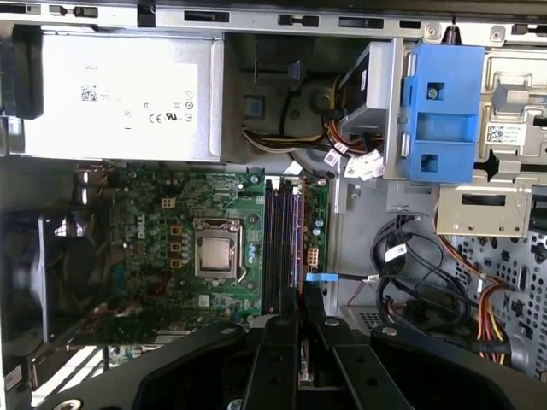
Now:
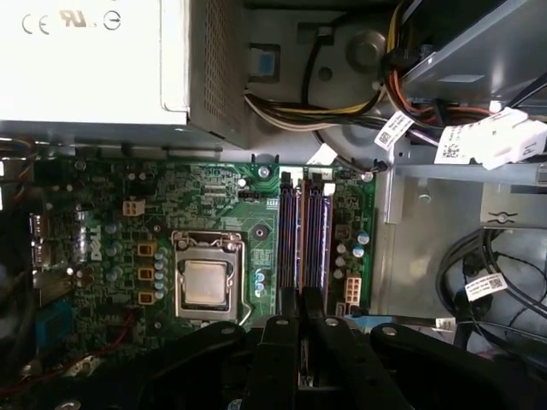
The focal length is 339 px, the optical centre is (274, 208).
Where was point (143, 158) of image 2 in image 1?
[174, 169]
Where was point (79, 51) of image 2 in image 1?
[173, 130]
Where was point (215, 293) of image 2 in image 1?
[222, 259]
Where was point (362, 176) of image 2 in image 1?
[319, 182]
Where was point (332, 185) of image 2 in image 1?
[298, 188]
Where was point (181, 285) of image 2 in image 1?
[199, 254]
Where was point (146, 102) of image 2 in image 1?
[203, 152]
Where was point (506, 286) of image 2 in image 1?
[406, 251]
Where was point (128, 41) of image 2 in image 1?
[195, 126]
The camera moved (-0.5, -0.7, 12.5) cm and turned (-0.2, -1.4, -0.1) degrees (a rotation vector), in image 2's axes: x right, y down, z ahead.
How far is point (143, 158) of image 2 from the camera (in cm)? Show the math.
In image 1: (174, 169)
Lens distortion: small
With the camera's turn undone = (174, 169) rotated by (0.2, 1.4, 0.1) degrees = (183, 168)
Parallax in x = 183 - 143 = 40 px
Pixels from centre = 183 - 274 = -91 px
Depth = (focal length · move right - pixels from centre · move ahead) / parallax = (339 · (-0.5) - (-91) · 12.5) / 40 = (-169.5 - (-1137.5)) / 40 = 968 / 40 = 24.2 cm
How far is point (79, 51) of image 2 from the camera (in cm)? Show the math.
In image 1: (173, 130)
Lens distortion: small
With the camera's turn undone = (173, 130) rotated by (0.2, 1.4, 0.1) degrees = (182, 129)
Parallax in x = 182 - 79 = 103 px
Pixels from centre = 182 - 274 = -92 px
Depth = (focal length · move right - pixels from centre · move ahead) / parallax = (339 · (-0.5) - (-92) · 12.5) / 103 = (-169.5 - (-1150)) / 103 = 980.5 / 103 = 9.5 cm
